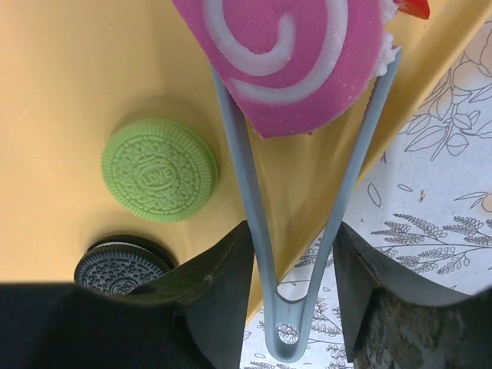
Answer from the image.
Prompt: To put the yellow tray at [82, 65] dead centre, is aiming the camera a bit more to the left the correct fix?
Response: yes

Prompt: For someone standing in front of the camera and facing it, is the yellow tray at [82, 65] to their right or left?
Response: right

